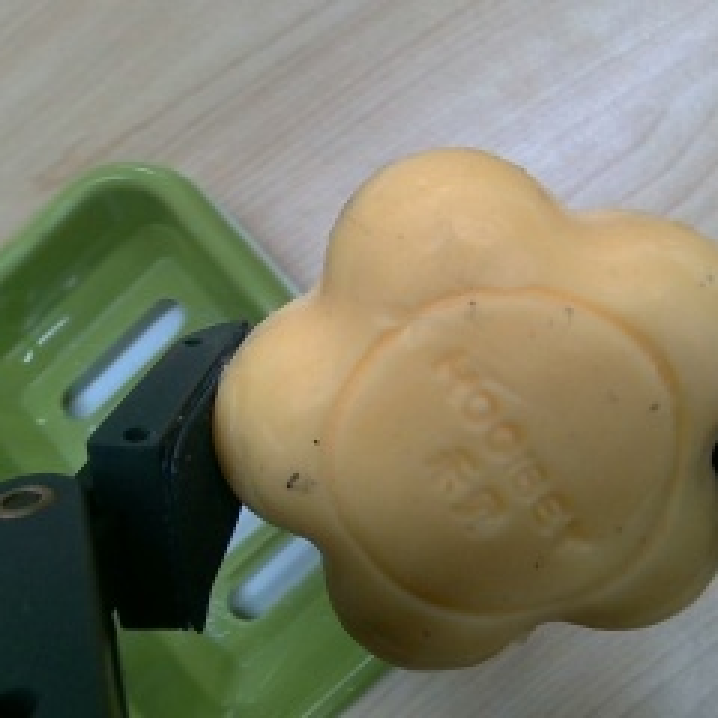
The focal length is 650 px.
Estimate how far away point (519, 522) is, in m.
0.064
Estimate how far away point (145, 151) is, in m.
0.189
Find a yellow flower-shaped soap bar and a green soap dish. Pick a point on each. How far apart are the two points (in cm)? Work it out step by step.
Yellow flower-shaped soap bar: at (477, 405), depth ≈ 6.1 cm
Green soap dish: at (127, 249), depth ≈ 16.8 cm
Difference in the image plane ≈ 8.4 cm
Depth difference = 16.8 - 6.1 = 10.7 cm
Distance = sqrt(difference in the image plane^2 + depth difference^2) = sqrt(8.4^2 + 10.7^2) = 13.6 cm
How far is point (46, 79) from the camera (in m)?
0.194
